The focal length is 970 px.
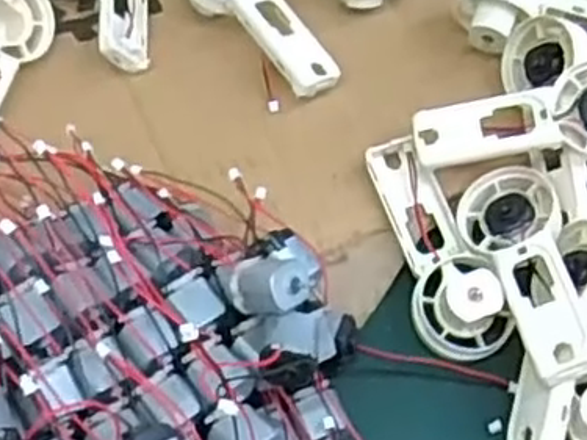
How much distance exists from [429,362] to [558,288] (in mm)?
59

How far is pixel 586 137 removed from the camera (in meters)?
0.378

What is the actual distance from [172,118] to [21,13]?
0.085 meters

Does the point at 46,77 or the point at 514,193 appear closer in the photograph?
the point at 514,193

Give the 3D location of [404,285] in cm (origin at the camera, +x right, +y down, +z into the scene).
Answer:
(4.5, 2.6, 38.9)

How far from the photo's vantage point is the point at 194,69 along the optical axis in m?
0.440

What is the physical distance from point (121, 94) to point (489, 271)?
0.179 m

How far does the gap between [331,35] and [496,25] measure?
77mm

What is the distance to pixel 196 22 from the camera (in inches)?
17.93

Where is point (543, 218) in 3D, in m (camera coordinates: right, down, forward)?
(0.098, -0.001, 0.375)

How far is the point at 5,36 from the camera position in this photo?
444mm

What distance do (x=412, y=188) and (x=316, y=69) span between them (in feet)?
0.222

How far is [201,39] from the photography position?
0.450 metres

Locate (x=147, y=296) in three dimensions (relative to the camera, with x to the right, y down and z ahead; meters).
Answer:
(-0.050, 0.026, 0.337)

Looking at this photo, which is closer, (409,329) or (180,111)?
(409,329)

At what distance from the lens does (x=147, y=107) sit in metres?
0.428

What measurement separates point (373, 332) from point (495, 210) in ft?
0.226

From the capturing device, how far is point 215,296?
343 millimetres

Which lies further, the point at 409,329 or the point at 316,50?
the point at 316,50

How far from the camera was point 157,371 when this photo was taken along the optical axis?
32.2 centimetres

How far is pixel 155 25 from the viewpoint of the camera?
45.4 cm
